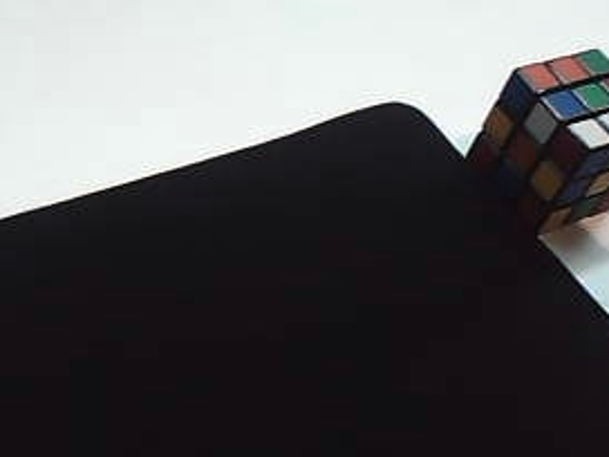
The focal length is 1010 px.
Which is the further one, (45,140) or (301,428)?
(45,140)

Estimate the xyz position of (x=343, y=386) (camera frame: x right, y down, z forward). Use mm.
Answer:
(16, 65, 415)

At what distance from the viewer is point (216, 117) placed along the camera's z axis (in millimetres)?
508

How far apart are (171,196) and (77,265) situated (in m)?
0.061

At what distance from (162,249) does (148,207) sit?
1.00 inches

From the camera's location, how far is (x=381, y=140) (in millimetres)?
525

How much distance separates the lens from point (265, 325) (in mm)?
425

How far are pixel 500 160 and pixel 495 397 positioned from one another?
0.133m

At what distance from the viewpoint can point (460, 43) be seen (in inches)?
23.76

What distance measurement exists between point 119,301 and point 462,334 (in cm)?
15.1

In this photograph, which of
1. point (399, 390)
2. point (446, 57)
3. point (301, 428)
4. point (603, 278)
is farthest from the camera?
point (446, 57)

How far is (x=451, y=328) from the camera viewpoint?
45.2cm

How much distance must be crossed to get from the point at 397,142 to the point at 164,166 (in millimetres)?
123

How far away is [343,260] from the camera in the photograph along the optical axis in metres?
0.462

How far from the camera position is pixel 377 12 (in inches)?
23.73

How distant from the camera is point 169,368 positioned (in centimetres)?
39.8

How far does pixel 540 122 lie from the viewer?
48.9 cm

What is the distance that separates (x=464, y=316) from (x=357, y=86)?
0.154 meters

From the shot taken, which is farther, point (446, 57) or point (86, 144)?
point (446, 57)

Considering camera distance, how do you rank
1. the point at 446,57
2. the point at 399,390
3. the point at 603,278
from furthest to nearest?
the point at 446,57 > the point at 603,278 > the point at 399,390

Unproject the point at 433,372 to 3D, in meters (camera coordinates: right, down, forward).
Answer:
(0.055, 0.061, 0.432)

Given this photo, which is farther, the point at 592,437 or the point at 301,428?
the point at 592,437

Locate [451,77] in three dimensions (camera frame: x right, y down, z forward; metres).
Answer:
(0.080, -0.082, 0.580)
